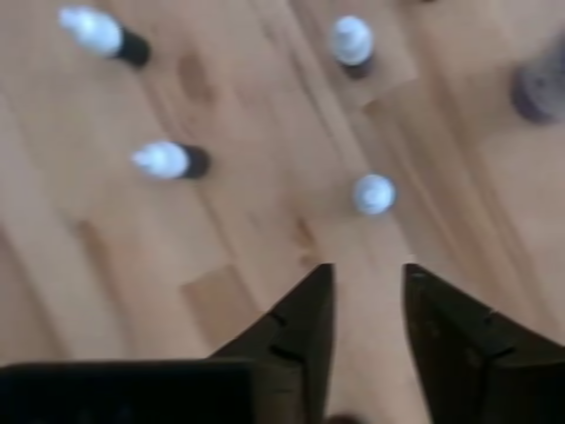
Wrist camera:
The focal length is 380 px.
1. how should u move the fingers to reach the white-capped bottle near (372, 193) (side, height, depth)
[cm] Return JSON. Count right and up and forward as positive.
{"right_cm": 0.6, "up_cm": 0.7, "forward_cm": 5.8}
